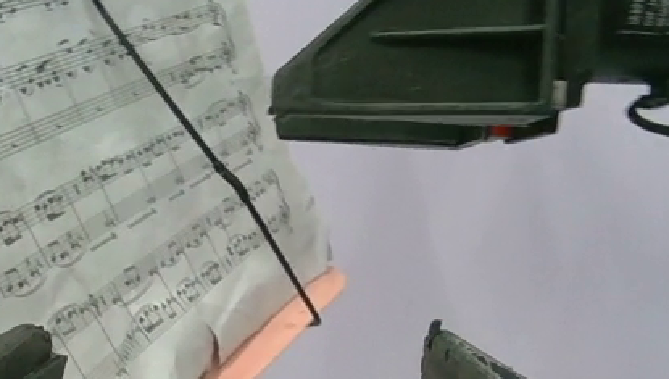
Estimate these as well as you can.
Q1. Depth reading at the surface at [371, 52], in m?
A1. 0.218

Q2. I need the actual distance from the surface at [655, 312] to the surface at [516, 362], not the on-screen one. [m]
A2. 0.140

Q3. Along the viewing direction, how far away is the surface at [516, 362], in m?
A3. 0.741

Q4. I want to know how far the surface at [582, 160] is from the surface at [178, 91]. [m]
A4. 0.467

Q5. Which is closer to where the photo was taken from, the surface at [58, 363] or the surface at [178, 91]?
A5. surface at [58, 363]

